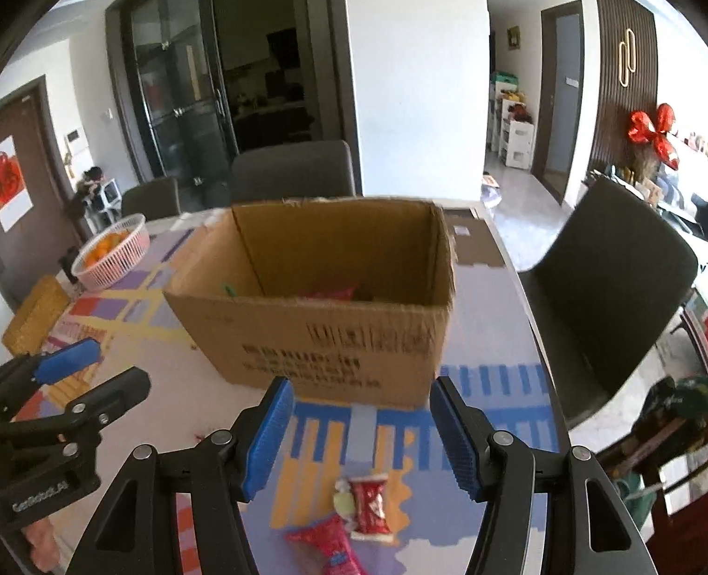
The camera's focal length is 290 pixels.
In the depth comparison of the spot at (436, 329) and the spot at (504, 455), the closer one is the spot at (504, 455).
In the depth comparison of the spot at (154, 309) and the box at (325, 328), the closer one is the box at (325, 328).
In the depth comparison of the spot at (260, 366) and the small red-and-white snack pack at (369, 508), the closer one is the small red-and-white snack pack at (369, 508).
In the depth comparison of the spot at (556, 288) and the spot at (381, 530), the closer one is the spot at (381, 530).
The distance from the camera to the spot at (474, 434) is 0.073 m.
As the crow flies, the small red-and-white snack pack at (369, 508) to the box at (325, 328) is 0.154 m.
